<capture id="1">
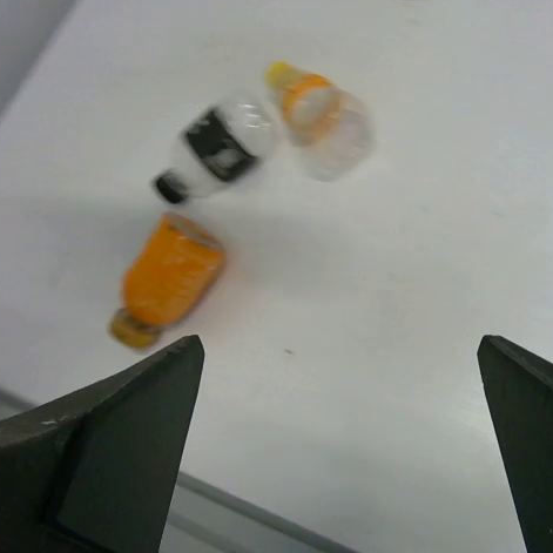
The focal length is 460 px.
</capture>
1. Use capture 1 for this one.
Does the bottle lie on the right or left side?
left
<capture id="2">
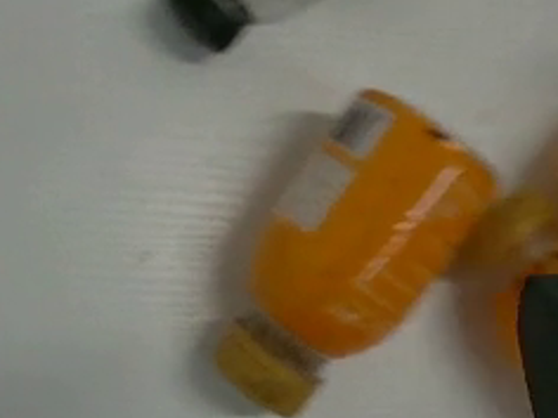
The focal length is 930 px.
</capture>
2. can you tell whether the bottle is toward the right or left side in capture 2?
right
